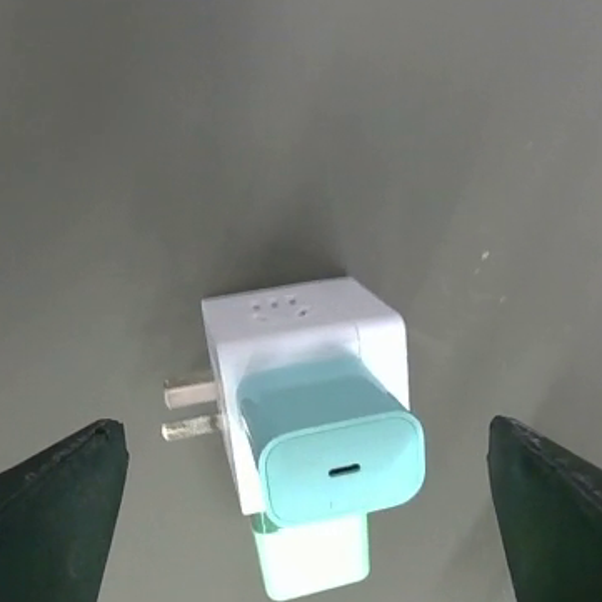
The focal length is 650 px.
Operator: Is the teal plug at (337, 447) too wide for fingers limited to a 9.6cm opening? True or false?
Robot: False.
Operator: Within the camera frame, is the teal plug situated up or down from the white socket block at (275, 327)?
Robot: Down.
